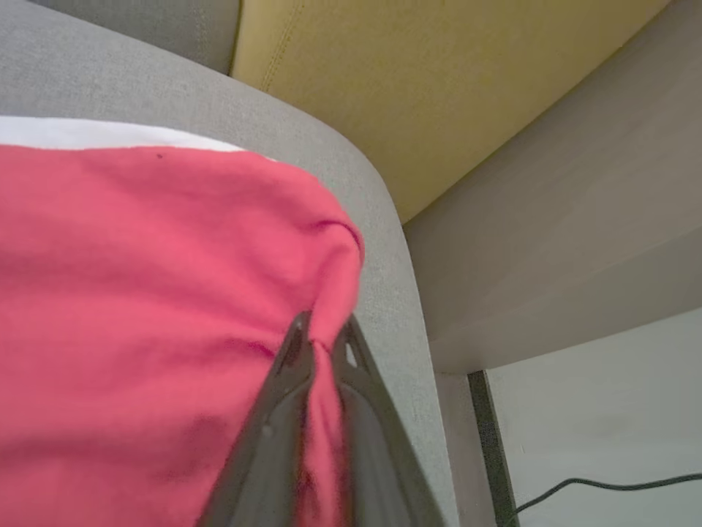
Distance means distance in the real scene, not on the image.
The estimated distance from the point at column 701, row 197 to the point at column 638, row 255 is 0.065 m.
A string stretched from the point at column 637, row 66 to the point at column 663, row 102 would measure 0.049 m.
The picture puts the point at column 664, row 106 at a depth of 0.353 m.
